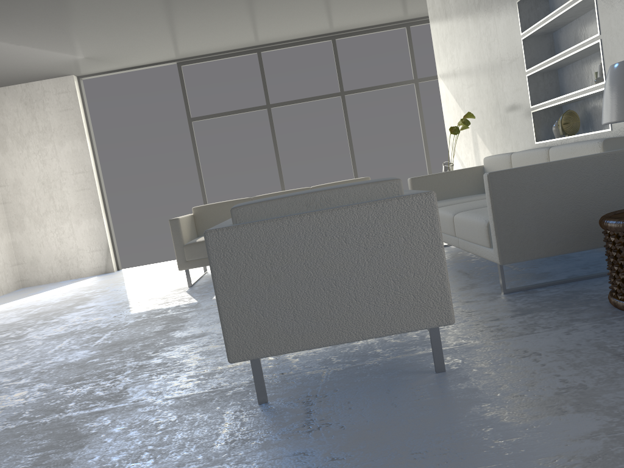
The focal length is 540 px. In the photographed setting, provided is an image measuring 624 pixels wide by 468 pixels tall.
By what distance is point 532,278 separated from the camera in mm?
2811

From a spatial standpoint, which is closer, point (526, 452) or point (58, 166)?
point (526, 452)

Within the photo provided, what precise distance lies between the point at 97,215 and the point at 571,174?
5.84 metres

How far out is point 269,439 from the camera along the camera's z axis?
151 centimetres

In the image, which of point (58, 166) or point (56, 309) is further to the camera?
point (58, 166)

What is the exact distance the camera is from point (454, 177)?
14.1 feet

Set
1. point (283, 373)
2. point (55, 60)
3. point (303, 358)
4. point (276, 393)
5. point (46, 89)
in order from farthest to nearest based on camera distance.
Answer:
point (46, 89) → point (55, 60) → point (303, 358) → point (283, 373) → point (276, 393)

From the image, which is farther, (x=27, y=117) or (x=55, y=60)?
(x=27, y=117)

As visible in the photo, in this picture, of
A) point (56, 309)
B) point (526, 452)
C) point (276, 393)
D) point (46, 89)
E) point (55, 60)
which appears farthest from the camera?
point (46, 89)

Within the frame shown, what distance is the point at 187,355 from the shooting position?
2.50 metres

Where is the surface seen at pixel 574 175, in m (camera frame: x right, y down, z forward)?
(1.22, -0.27, 2.51)

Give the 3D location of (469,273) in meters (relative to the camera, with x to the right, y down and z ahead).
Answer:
(0.93, 0.24, 3.19)

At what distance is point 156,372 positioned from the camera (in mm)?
2318

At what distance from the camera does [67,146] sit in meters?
6.75

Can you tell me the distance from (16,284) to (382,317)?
6409 mm

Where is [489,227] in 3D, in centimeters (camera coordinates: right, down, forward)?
(86, -3, 260)

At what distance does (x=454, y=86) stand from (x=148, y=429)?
466 cm

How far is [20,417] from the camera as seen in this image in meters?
2.05

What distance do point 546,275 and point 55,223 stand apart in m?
6.01

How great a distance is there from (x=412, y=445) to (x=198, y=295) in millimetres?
2948

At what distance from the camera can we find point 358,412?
158cm

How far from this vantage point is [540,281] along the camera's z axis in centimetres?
273

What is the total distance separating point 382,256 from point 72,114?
241 inches
